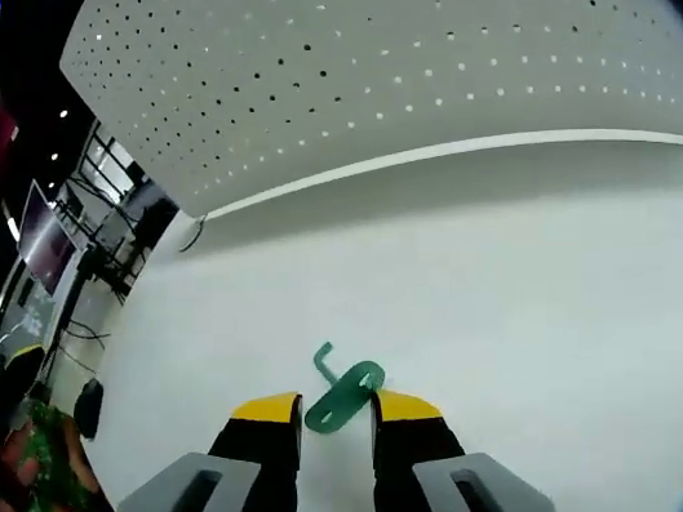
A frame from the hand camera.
> Can you tell if the spot at pixel (292, 403) is closer to the camera than the green hook at (340, 395)?
yes
> Can you tell if the spot at pixel (267, 79) is closer to the camera than the white table at (539, 308)?
no
> Can you tell if the spot at pixel (519, 197) is closer to the camera than the spot at pixel (437, 183)?
yes
> Can you tell if the spot at pixel (198, 213) is closer to the camera than the spot at pixel (309, 101)?
no
> How far is the spot at pixel (544, 208) from me, looking through this camera?
approximately 137 mm
